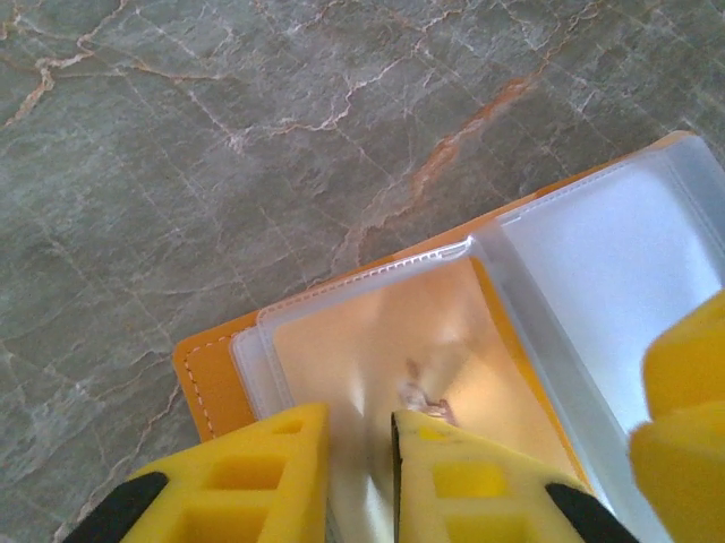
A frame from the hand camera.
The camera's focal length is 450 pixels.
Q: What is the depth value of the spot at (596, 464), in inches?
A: The spot at (596, 464) sits about 4.0 inches away.
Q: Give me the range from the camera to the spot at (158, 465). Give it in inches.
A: 2.8 inches.
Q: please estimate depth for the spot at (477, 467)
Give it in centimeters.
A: Roughly 7.1 centimeters.
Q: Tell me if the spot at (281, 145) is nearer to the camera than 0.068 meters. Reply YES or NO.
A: NO
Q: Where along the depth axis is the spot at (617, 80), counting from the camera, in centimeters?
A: The camera is 14.0 centimeters from the spot at (617, 80).
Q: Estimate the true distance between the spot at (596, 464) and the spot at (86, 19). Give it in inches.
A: approx 6.8 inches
